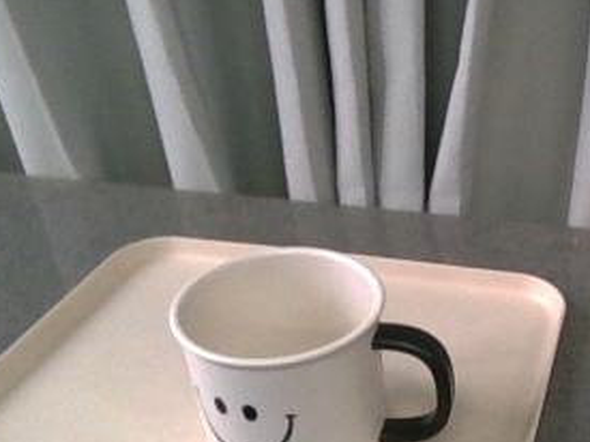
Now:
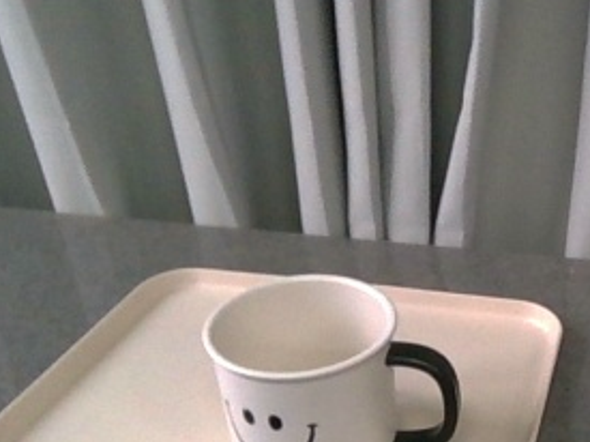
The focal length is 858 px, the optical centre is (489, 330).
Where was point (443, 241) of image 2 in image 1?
[437, 207]
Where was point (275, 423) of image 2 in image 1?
[250, 413]
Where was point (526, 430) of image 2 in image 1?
[526, 417]
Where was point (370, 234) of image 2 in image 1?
[359, 200]
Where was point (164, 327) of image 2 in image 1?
[138, 301]
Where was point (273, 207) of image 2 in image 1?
[258, 168]
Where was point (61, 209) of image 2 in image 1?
[31, 171]
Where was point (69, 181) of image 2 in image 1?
[40, 143]
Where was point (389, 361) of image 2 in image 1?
[376, 345]
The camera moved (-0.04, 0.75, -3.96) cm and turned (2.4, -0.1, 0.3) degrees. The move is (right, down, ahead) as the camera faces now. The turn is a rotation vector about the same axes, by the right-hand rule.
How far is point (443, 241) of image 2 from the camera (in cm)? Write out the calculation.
Match in image 1: (437, 207)
Lens distortion: small
Corrected for the turn = (437, 207) rotated by (-2.4, 0.1, -0.3) degrees = (438, 244)
Shift in x = 438 - 443 = -5 px, too small to triangulate
Depth ≈ 69.4 cm
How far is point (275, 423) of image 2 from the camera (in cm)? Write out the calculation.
Match in image 1: (250, 413)
Lens distortion: small
Corrected for the turn = (250, 413) rotated by (-2.4, 0.1, -0.3) degrees = (251, 451)
Shift in y = 451 - 423 = 28 px
Pixels from centre = 451 - 330 = 121 px
Depth = (focal length · move down - pixels from centre · move ahead) / shift = (858 · 0.75 - 121 · (-3.96)) / 28 = (643.5 - (-479.16)) / 28 = 1122.66 / 28 = 40.1 cm
